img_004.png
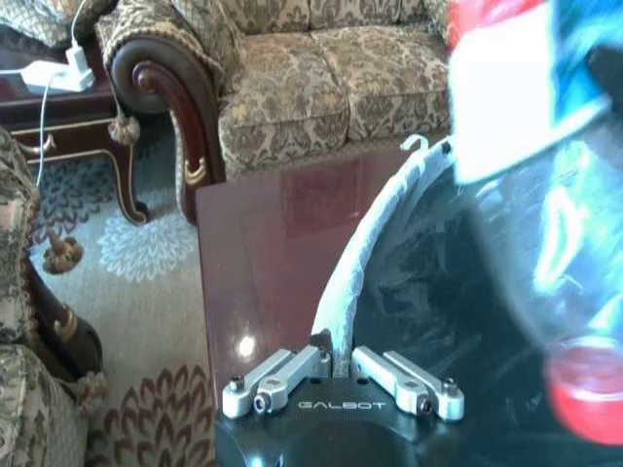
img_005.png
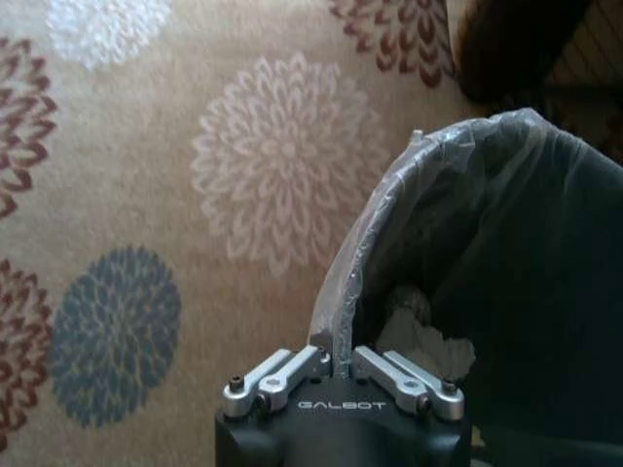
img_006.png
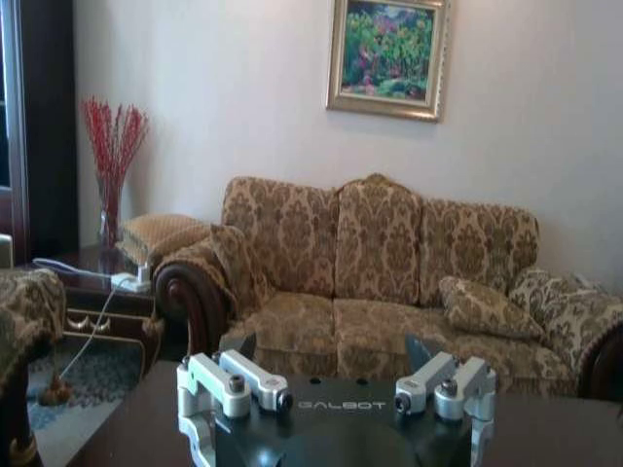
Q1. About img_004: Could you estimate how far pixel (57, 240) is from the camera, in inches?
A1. 36.2

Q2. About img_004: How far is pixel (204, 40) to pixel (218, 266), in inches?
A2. 29.6

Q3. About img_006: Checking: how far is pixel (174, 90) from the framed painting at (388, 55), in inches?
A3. 59.0

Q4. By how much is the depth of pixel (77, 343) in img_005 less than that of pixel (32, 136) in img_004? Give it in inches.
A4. 20.8

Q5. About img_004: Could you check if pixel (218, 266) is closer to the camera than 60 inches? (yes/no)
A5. Yes

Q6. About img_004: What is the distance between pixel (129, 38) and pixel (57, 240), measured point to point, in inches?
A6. 20.1

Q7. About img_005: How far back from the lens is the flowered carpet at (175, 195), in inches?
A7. 25.4

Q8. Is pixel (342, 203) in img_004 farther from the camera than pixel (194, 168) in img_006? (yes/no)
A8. No

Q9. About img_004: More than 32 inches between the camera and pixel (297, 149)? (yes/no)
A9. Yes

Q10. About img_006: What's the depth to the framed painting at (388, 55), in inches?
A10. 85.1

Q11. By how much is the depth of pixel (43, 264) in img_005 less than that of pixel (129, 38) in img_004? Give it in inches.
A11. 14.8

